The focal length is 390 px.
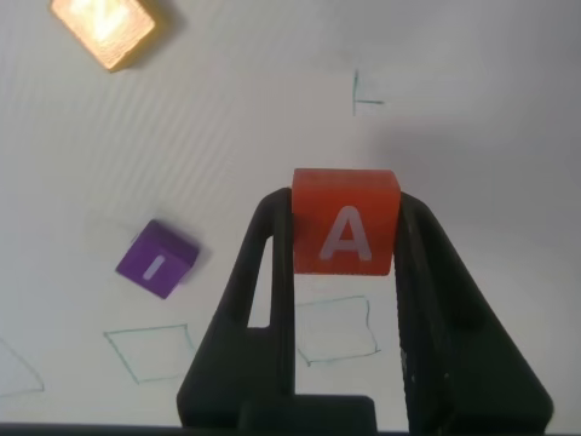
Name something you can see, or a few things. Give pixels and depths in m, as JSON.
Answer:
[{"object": "block", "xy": [344, 225], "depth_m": 0.112}]

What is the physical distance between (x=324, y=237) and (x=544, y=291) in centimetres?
16.8

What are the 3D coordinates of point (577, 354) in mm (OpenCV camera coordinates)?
(179, 85, 232)

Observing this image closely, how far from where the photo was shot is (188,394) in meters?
0.067

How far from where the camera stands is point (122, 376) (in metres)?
0.261

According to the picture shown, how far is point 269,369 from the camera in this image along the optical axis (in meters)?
0.070

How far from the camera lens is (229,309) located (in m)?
0.085

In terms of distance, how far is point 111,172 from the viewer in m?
0.193

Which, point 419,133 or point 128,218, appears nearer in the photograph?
point 419,133

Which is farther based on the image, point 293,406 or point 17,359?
point 17,359

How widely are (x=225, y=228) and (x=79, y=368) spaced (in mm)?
150

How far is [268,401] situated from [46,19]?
0.578 ft

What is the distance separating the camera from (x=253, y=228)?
4.32 inches

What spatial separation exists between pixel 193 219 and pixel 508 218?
0.160 m

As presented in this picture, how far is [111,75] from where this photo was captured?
17.2cm

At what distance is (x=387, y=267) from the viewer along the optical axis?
118mm

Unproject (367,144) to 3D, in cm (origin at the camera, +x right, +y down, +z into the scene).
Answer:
(3.6, -3.4, 17.9)

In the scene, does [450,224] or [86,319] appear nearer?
[450,224]
